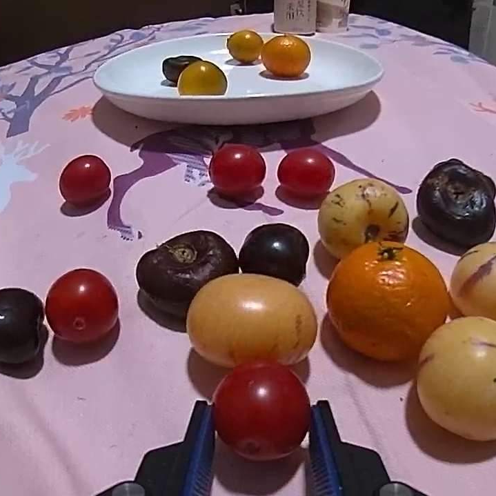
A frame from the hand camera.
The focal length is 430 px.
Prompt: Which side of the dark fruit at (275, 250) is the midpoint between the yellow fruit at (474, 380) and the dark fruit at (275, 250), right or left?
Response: right

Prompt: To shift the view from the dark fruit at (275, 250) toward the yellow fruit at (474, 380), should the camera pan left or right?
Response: right

